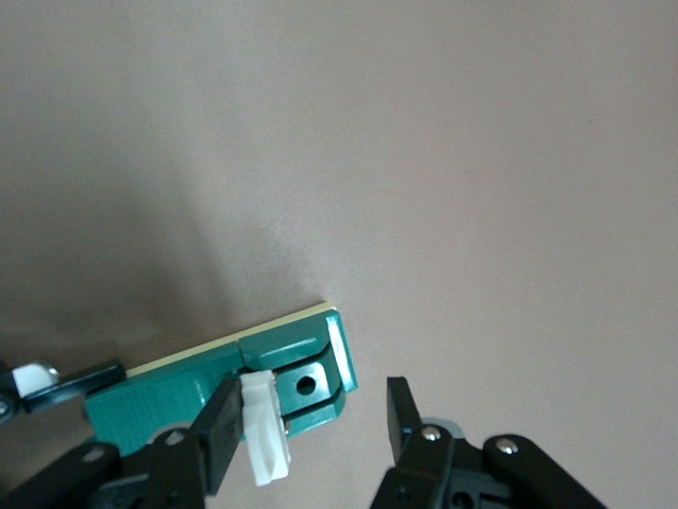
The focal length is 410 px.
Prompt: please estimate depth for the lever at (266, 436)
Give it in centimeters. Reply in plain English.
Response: The z-distance from the camera to the lever at (266, 436) is 14.2 cm.

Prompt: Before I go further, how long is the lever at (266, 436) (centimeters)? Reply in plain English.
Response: The length of the lever at (266, 436) is about 3.8 cm.

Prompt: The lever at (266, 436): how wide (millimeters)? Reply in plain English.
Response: The lever at (266, 436) measures 15 mm across.

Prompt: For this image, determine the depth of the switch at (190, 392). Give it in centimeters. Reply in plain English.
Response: The estimated depth of the switch at (190, 392) from the camera is 18.2 cm.

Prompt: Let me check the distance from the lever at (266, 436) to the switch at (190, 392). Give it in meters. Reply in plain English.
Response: distance from the lever at (266, 436) to the switch at (190, 392) is roughly 0.058 m

